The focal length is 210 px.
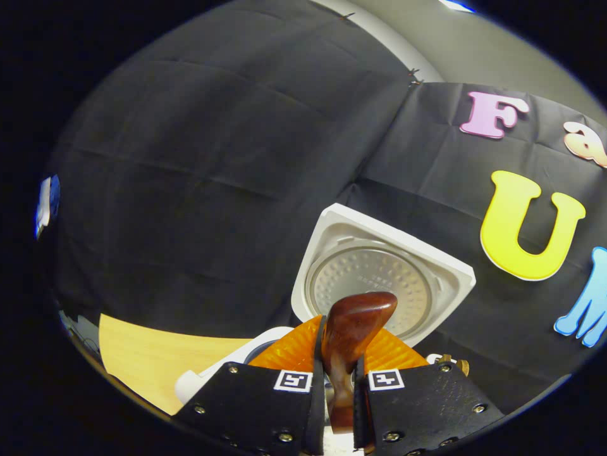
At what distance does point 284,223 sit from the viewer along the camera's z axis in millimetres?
717

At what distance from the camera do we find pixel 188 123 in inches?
18.32

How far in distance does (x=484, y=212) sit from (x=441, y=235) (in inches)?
5.58

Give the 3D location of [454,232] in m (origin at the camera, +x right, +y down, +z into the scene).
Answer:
(0.383, 0.012, 0.417)

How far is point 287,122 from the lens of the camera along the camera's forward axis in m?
0.583

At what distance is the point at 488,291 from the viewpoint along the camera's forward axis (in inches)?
12.17

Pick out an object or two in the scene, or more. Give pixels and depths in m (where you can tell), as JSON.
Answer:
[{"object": "dark wooden spoon", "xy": [361, 314], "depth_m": 0.074}, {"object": "white rice cooker", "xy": [213, 372]}]

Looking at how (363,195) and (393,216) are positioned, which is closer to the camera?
(393,216)

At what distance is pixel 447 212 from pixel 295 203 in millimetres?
485

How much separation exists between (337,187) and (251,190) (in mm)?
303

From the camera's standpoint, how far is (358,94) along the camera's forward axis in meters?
0.602

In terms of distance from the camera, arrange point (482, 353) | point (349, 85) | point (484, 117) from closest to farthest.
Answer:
1. point (482, 353)
2. point (484, 117)
3. point (349, 85)

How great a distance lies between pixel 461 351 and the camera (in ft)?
0.970

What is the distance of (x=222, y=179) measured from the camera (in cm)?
58.8

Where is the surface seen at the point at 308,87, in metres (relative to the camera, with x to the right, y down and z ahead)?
(-0.012, -0.547, 0.540)

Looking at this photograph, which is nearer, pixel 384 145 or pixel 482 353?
pixel 482 353

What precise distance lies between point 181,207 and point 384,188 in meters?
0.655

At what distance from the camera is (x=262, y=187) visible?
0.642 metres
